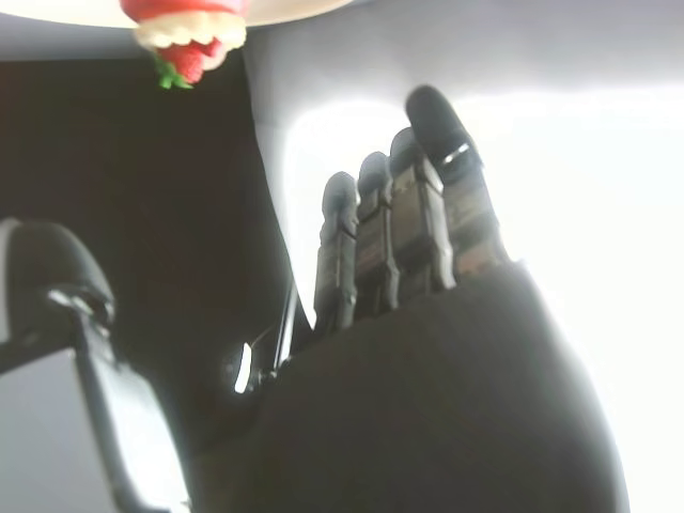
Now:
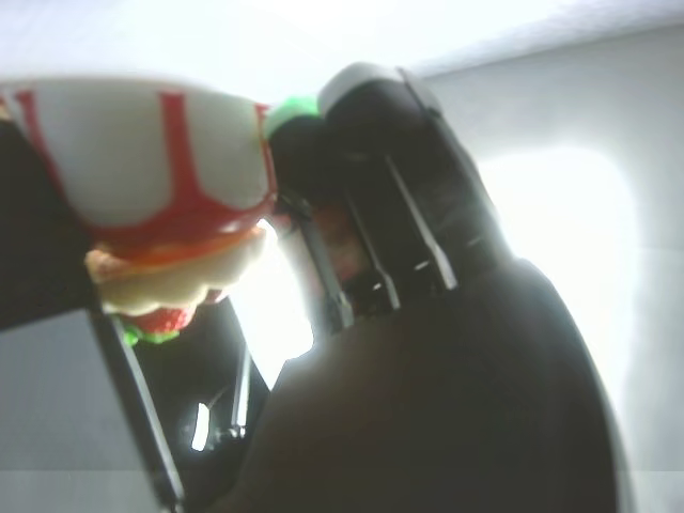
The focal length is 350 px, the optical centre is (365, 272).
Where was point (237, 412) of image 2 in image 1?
[280, 354]
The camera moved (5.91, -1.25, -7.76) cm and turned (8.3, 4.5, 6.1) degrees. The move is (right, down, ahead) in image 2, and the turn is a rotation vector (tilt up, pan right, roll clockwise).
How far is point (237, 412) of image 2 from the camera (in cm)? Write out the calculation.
In image 1: (280, 354)
Lens distortion: small
Corrected for the turn = (280, 354) rotated by (-8.3, -4.5, -6.1) degrees = (258, 423)
Parallax in x = 258 - 237 = 21 px
Pixels from centre = 258 - 365 = -107 px
Depth = (focal length · move right - pixels from centre · move ahead) / parallax = (350 · 5.91 - (-107) · (-7.76)) / 21 = (2068.5 - 830.32) / 21 = 1238.18 / 21 = 59.0 cm
